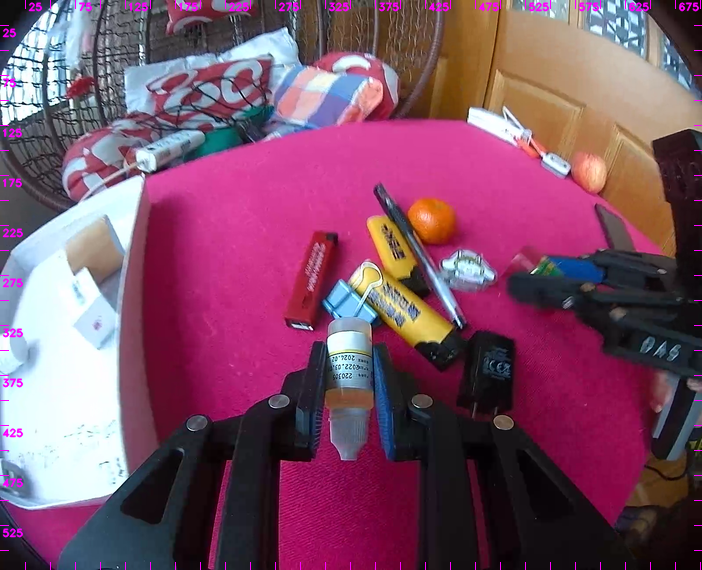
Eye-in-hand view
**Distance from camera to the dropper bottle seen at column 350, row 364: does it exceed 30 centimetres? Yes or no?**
No.

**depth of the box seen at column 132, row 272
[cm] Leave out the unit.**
14.4

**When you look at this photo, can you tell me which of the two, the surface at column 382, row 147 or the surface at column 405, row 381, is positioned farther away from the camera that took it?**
surface at column 382, row 147

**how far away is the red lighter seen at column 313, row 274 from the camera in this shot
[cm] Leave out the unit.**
17.1

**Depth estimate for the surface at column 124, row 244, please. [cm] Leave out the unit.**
19.9

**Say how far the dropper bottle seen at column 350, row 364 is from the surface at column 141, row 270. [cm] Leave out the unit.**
18.7

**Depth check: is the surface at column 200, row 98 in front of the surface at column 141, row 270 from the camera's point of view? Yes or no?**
No.

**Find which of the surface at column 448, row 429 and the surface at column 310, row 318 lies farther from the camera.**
surface at column 310, row 318

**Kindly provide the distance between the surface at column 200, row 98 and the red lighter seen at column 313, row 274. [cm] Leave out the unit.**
72.1

